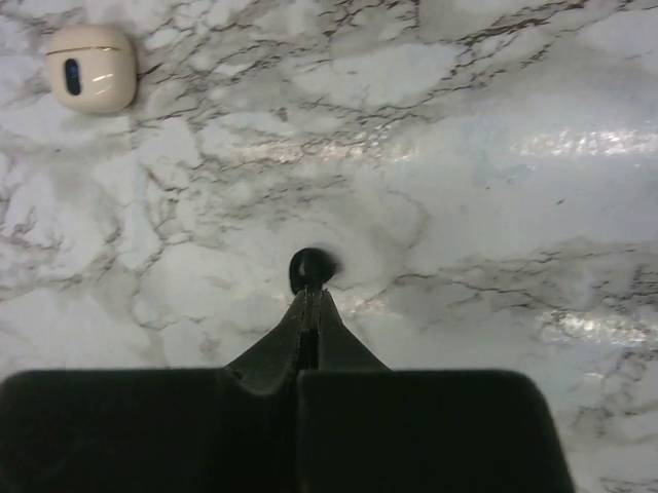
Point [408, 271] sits 19.3 cm from the camera.
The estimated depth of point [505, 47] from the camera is 16.5 cm.
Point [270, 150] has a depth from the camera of 20.8 cm.
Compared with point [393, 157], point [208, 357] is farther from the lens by 5.5 cm.
